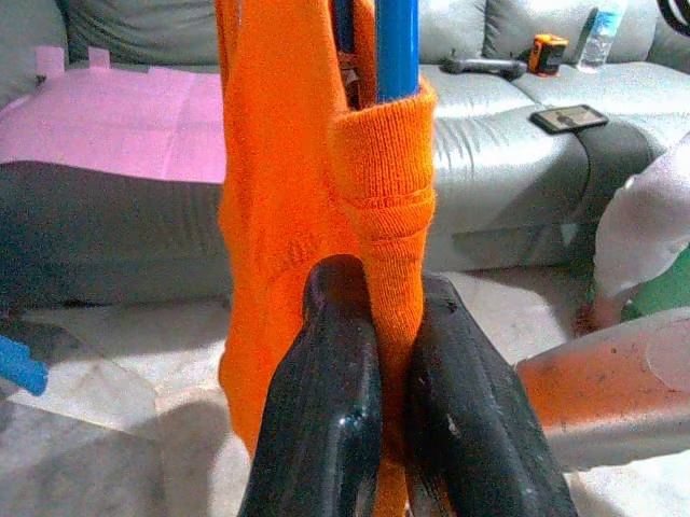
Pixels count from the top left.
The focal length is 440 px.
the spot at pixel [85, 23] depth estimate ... 0.961 m.
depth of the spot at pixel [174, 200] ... 0.713 m.
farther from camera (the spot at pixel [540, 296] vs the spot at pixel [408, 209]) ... The spot at pixel [540, 296].
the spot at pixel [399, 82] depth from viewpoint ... 0.064 m.
